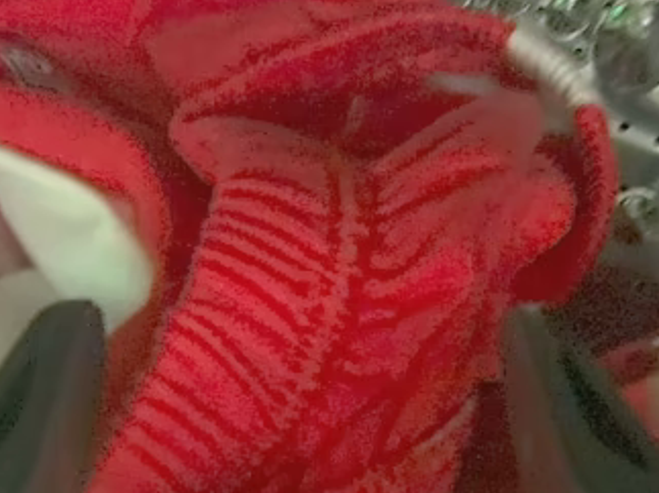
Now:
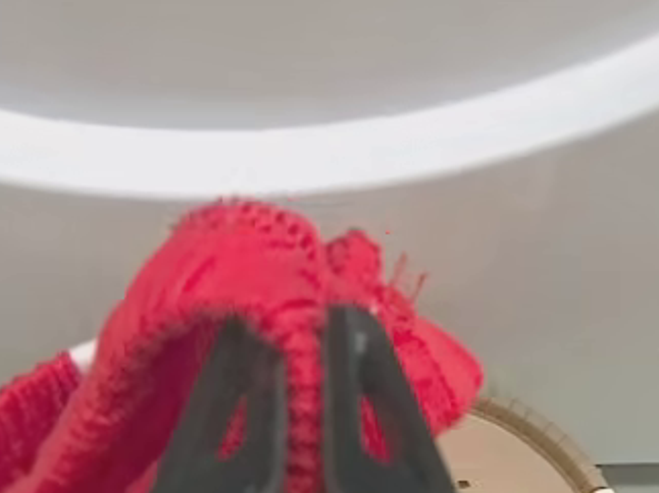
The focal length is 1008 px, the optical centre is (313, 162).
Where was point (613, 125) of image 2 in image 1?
out of view
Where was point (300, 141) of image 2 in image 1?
out of view
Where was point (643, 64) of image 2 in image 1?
out of view
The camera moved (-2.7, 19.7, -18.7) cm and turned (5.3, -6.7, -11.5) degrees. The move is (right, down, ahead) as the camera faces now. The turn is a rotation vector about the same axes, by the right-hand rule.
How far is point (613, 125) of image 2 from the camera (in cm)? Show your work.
Match in image 1: out of view, so can't triangulate
Estimated depth ≈ 27.1 cm
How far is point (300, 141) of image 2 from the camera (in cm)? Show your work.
Match in image 1: out of view, so can't triangulate
Estimated depth ≈ 28.2 cm
